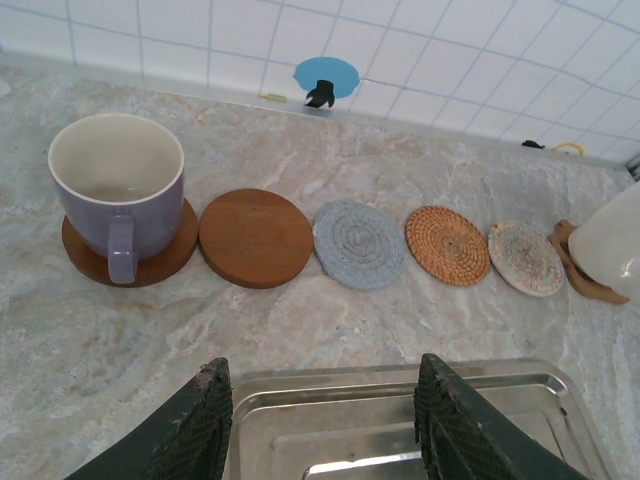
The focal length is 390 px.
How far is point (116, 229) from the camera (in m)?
0.256
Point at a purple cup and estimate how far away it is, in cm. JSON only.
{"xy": [114, 186], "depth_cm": 33.7}
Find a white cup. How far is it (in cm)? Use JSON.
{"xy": [610, 240], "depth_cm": 44.7}
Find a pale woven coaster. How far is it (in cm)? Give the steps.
Pixel: (525, 257)
Edges: (497, 223), (552, 294)
Size in the image = √((552 − 497)² + (294 − 223)²) = 90 px
True size ≈ 10.4 cm
Distance from the camera = focal length × true size / size in the image = 390 × 10.4 / 90 = 45.1 cm
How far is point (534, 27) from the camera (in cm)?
49.9
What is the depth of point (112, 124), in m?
0.292
